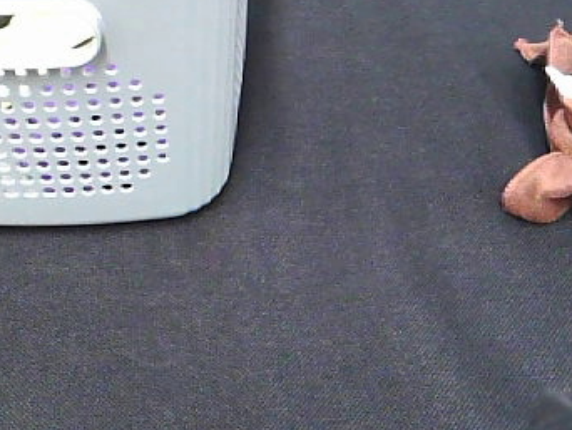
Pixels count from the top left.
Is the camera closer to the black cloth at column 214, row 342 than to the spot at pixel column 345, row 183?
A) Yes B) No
A)
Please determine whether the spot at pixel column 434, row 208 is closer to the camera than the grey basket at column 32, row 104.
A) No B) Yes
A)
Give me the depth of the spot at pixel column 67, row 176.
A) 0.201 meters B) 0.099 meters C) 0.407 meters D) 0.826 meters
C)
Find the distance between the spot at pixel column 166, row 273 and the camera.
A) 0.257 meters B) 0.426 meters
B)
